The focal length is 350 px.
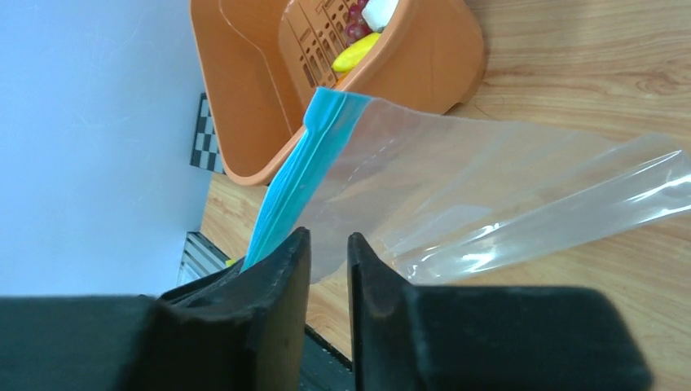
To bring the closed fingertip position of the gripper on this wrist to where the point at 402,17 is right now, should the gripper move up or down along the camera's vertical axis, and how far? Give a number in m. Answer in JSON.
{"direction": "up", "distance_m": 0.130}

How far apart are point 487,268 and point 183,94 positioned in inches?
26.78

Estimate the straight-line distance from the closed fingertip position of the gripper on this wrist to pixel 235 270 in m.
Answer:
0.102

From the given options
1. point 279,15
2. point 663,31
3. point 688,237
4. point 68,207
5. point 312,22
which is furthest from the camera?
point 68,207

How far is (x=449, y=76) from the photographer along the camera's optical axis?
0.303 m

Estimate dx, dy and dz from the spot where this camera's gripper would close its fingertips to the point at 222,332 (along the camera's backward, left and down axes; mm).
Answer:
(98, 12, 2)

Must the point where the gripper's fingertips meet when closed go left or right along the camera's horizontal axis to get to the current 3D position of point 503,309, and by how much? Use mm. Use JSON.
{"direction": "right", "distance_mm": 21}

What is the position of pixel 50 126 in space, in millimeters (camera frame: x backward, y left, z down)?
(-603, 509, -117)

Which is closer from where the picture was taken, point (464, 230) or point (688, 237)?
point (688, 237)

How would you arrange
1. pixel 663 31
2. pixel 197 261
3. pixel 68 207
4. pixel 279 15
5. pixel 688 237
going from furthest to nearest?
pixel 197 261 → pixel 68 207 → pixel 279 15 → pixel 663 31 → pixel 688 237

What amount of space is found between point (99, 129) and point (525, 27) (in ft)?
2.324

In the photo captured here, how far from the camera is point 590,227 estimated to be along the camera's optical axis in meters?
0.279

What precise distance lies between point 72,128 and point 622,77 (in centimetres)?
79.0

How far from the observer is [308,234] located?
0.507 ft

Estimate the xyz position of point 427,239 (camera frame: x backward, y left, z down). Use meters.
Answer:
(-0.361, -0.088, 0.047)

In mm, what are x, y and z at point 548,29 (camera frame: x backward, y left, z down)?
(-315, -189, -149)

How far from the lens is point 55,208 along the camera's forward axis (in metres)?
0.638

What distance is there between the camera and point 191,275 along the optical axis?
0.779 metres

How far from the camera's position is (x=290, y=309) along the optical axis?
109 mm

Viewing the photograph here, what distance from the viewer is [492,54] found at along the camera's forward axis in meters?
0.350

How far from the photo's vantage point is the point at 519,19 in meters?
0.335

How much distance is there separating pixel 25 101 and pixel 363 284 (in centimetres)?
73.9

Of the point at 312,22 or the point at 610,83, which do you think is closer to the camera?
the point at 610,83

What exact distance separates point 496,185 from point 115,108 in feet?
2.239

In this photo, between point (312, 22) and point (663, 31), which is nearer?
point (663, 31)

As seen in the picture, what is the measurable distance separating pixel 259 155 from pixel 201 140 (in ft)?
1.276

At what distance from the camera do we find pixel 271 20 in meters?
0.565
